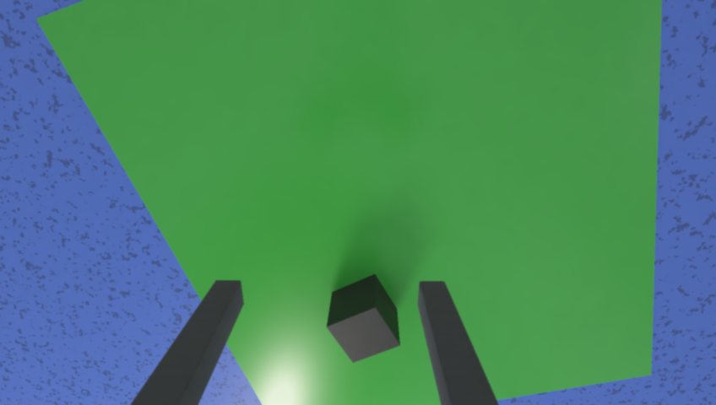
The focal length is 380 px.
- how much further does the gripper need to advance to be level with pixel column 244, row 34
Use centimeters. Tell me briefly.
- About 10.7cm, forward only.
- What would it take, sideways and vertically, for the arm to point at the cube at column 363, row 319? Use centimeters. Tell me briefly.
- It needs 1.4cm right and 7.5cm down.
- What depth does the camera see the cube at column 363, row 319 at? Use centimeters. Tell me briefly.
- About 24.3cm.
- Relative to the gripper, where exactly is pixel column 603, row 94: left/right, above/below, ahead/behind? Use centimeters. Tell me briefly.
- It needs 14.9cm right, 6.2cm up and 10.1cm forward.
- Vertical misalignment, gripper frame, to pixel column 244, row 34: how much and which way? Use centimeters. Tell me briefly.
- That's 9.3cm up, gripper frame.
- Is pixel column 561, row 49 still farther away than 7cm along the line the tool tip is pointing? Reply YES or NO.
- YES
